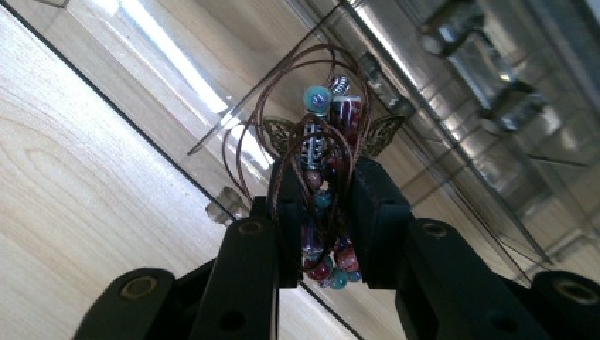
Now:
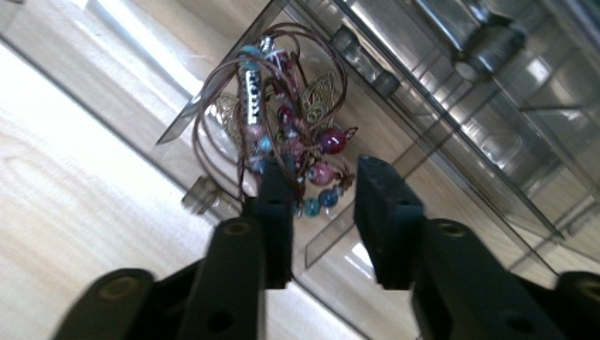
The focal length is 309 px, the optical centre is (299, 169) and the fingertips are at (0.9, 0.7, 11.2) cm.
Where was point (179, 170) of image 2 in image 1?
[205, 179]
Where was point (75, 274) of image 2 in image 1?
[87, 265]
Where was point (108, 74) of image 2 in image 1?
[134, 75]
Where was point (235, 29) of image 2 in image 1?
[262, 42]
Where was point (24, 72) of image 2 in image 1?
[54, 65]
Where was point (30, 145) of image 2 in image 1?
[51, 138]
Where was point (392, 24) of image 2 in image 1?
[413, 54]
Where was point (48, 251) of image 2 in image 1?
[63, 241]
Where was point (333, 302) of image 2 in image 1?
[332, 306]
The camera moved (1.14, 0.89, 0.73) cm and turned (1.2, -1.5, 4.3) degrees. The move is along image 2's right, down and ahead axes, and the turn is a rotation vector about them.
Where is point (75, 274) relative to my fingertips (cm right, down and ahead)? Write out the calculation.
Same point in image 1: (87, 265)
Lens distortion: small
With the camera's turn undone = (87, 265) rotated by (-1.2, 1.5, -4.3) degrees = (105, 286)
Shift in x = 105 - 75 = 30 px
Pixels from centre = 105 - 299 = -194 px
Depth = (focal length × move right - pixels from centre × move ahead) / shift = (309 × 1.14 - (-194) × 0.73) / 30 = (352.26 - (-141.62)) / 30 = 493.88 / 30 = 16.5 cm
Right of the camera = (x - centre x) × depth / focal length = (75 - 299) × 16.5 / 309 = -12.0 cm
Down from the camera = (y - centre y) × depth / focal length = (274 - 169) × 16.5 / 309 = 5.6 cm
Offset = (right, down, depth) - fingertips = (-12.0, 5.6, 16.5) - (0.9, 0.7, 11.2) = (-12.9, 4.9, 5.3) cm
Would closing now pinch that exact spot? no
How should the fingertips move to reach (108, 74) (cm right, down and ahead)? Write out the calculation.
Same point in image 1: (134, 75)
Lens distortion: small
With the camera's turn undone = (134, 75) rotated by (-1.2, 1.5, -4.3) degrees = (139, 95)
Shift in x = 139 - 108 = 31 px
Pixels from centre = 139 - 299 = -160 px
Depth = (focal length × move right - pixels from centre × move ahead) / shift = (309 × 1.14 - (-160) × 0.73) / 31 = (352.26 - (-116.8)) / 31 = 469.06 / 31 = 15.1 cm
Right of the camera ≈ -9.5 cm
Down from the camera ≈ -4.7 cm
Offset = (right, down, depth) - fingertips = (-9.5, -4.7, 15.1) - (0.9, 0.7, 11.2) = (-10.4, -5.4, 3.9) cm
Would closing now pinch that exact spot? no
